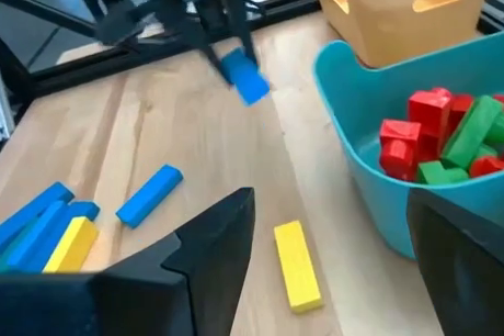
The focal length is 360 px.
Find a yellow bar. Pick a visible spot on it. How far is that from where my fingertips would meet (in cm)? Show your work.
Where the fingertips would meet: pixel (331, 200), depth ≈ 10.9 cm
Yellow bar: pixel (296, 262), depth ≈ 28.5 cm
Forward = object depth − fingertip depth = 28.5 − 10.9 = 17.6 cm
Right of the fingertips ≈ -1.1 cm
Down from the fingertips ≈ 8.0 cm
Distance = √(forward² + right² + down²) = √(17.6² + (-1.1)² + 8.0²) = 19.4 cm
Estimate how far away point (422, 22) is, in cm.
40.9
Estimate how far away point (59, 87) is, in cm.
63.2
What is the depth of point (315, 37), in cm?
56.9
